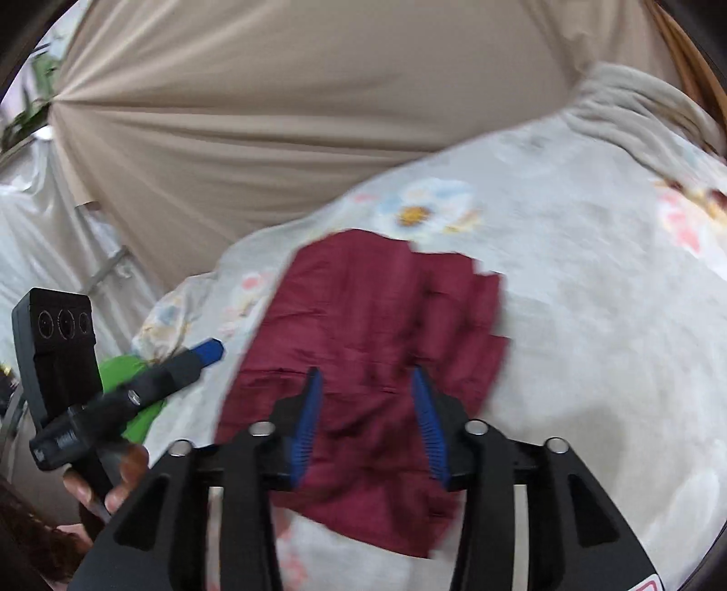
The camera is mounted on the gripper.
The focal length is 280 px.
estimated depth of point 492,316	0.217 m.
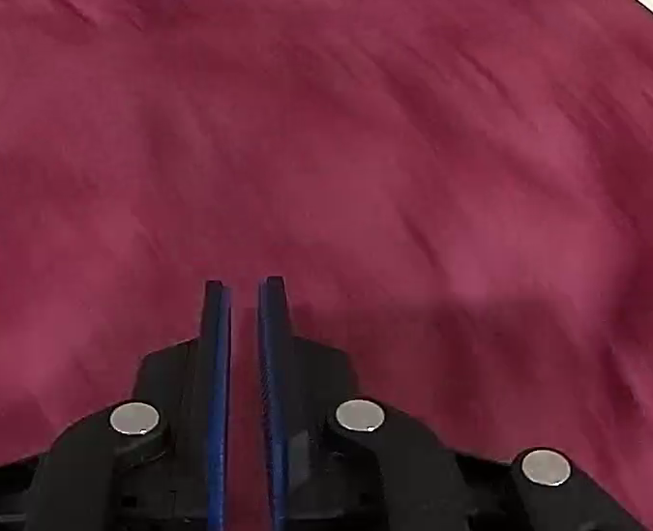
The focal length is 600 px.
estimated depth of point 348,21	0.223 m.
